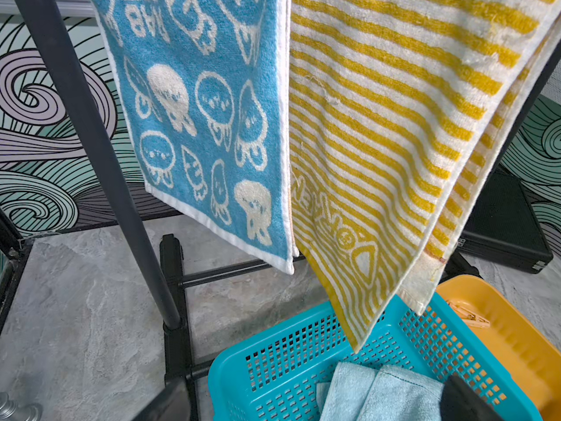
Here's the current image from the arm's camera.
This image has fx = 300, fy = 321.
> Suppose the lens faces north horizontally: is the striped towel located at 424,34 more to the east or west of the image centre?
east
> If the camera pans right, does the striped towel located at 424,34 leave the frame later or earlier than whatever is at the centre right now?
later
